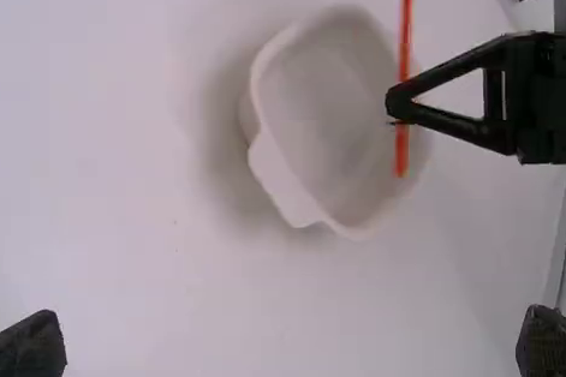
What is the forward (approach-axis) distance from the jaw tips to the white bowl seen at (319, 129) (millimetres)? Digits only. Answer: 269
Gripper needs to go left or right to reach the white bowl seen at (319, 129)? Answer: right
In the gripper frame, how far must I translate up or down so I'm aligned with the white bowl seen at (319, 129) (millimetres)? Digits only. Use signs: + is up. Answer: -64
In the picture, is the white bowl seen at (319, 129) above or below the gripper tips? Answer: above
